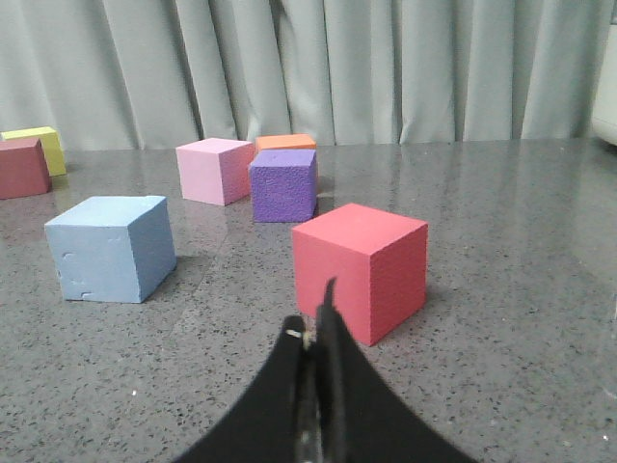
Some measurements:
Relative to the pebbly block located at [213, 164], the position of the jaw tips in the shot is lower.
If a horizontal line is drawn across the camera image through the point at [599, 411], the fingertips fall above it.
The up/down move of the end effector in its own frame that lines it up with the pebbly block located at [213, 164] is 5.0 cm down.
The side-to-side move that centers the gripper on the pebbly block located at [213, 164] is 10.4 cm to the left.
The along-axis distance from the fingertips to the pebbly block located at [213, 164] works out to 39.4 cm.
